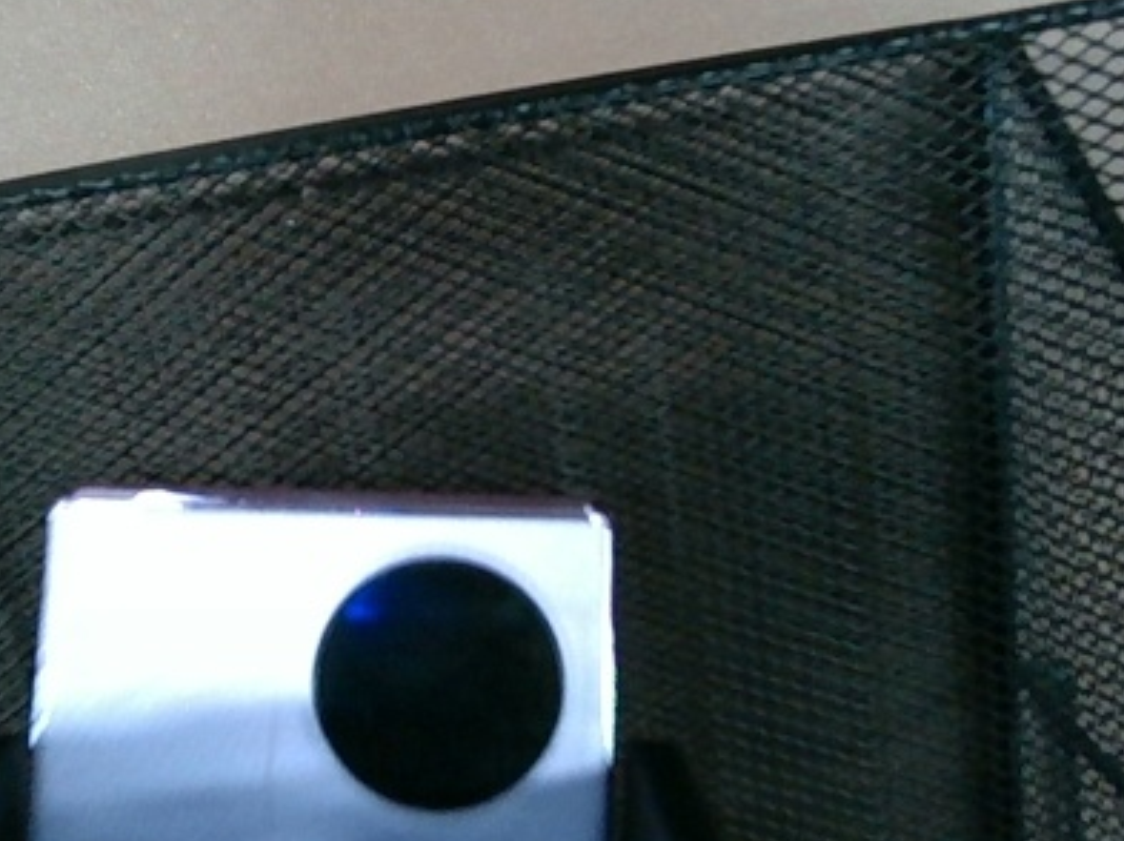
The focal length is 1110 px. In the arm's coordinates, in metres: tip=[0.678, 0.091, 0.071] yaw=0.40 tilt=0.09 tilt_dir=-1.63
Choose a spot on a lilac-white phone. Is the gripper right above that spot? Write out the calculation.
Lilac-white phone: at (324, 756)
Where the gripper would land: (334, 776)
Offset right in the image ≈ 0.000 m
Offset up in the image ≈ 0.015 m
Image right, in the arm's axes = (cos(yaw), sin(yaw)) = (cos(0.40), sin(0.40)) = (0.921, 0.389)
Image up, in the arm's axes = (-sin(yaw), cos(yaw)) = (-0.389, 0.921)
Move = offset right × image right + offset up × image up = 0.000 × (0.921, 0.389) + 0.015 × (-0.389, 0.921) = (-0.006, 0.014) m
Target = tip + move = (0.678, 0.091) + (-0.006, 0.014) = (0.672, 0.105) m
Length of the move = √((-0.006)² + 0.014²) = 0.015 m
Lined up (within 0.02 m)? 0.015 < 0.02, so yes
